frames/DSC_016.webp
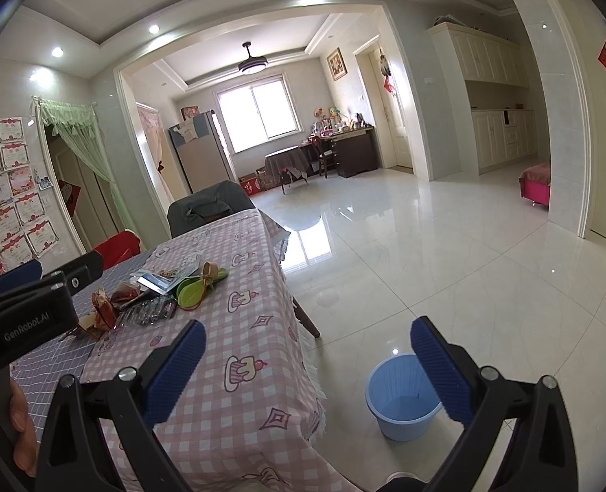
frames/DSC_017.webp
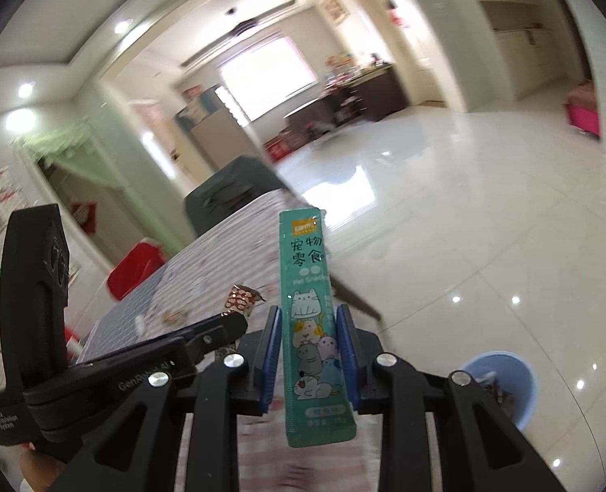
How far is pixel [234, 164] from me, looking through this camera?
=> 3.8 ft
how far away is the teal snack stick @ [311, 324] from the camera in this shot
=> 0.4 ft
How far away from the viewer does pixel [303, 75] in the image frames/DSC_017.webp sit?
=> 13.6 ft
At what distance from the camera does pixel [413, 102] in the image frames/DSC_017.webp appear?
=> 10.2 ft
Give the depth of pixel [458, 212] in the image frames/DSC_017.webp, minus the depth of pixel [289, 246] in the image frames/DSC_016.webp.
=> -3.5 ft
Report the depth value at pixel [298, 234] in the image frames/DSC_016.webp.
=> 8.1 ft
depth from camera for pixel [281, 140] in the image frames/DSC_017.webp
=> 14.2 ft
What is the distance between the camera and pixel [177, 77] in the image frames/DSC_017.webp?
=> 10.9 ft
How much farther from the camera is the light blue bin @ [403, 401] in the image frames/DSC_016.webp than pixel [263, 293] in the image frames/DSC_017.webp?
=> 1.3 ft
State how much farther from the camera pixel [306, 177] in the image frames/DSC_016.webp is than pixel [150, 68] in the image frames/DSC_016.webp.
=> 6.9 ft
